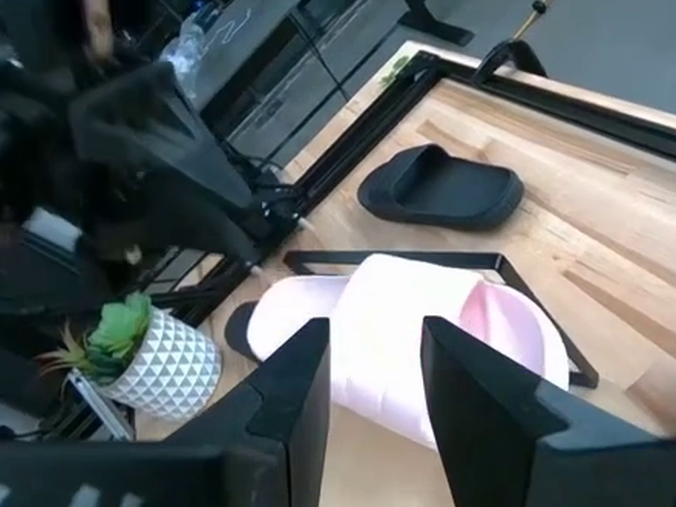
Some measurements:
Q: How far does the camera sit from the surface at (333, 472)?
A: 19.7in
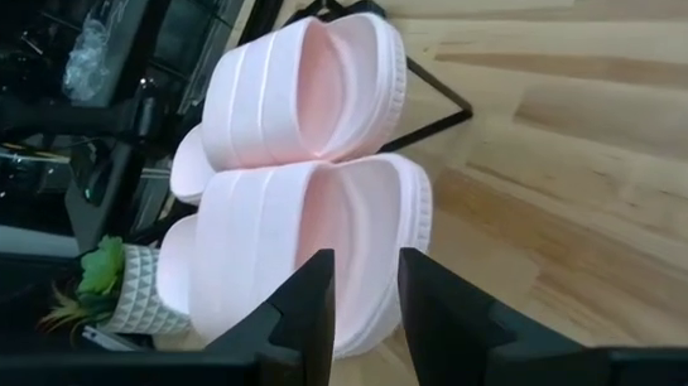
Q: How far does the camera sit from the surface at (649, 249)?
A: 10.0in
